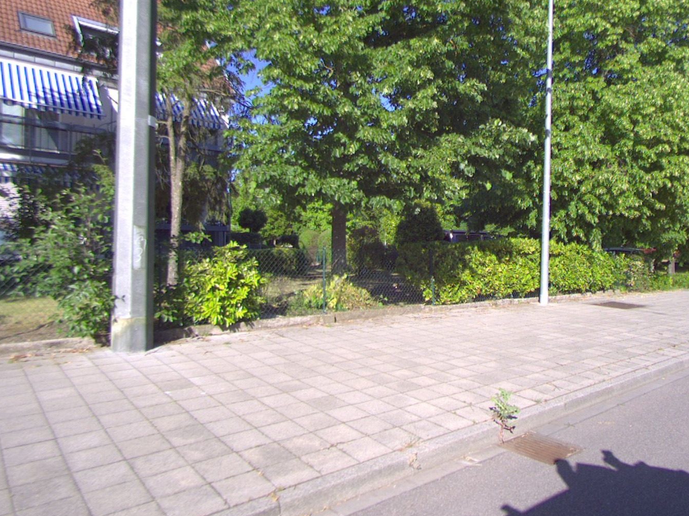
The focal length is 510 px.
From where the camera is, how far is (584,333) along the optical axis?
7.71m

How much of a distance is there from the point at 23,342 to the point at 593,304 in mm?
10622

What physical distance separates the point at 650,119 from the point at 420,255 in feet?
23.0

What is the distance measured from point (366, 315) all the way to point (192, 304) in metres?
2.97

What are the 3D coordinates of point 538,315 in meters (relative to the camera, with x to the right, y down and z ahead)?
(3.65, 1.04, 9.42)

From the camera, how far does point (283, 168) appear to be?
7.08 m

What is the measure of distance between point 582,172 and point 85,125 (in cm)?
1572

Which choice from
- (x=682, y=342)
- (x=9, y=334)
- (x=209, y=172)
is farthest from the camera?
(x=209, y=172)

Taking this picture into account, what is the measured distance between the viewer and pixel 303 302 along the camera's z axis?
8402 millimetres

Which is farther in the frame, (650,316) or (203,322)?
(650,316)

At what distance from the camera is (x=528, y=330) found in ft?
25.7

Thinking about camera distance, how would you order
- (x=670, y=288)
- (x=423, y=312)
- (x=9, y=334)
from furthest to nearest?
(x=670, y=288), (x=423, y=312), (x=9, y=334)

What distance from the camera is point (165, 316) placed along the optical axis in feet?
20.9

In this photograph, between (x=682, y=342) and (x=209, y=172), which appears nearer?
(x=682, y=342)

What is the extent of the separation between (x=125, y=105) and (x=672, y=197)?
554 inches

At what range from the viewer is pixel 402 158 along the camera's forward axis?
281 inches

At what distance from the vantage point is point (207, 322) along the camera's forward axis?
754 cm

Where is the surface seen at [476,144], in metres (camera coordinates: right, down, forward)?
(2.11, -1.75, 8.02)

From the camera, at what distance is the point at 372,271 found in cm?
1823

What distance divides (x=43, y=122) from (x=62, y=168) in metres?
6.16

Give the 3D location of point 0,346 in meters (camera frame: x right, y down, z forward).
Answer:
(-3.67, 0.91, 5.80)

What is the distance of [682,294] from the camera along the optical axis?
14083mm

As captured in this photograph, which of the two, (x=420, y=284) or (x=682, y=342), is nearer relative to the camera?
(x=682, y=342)
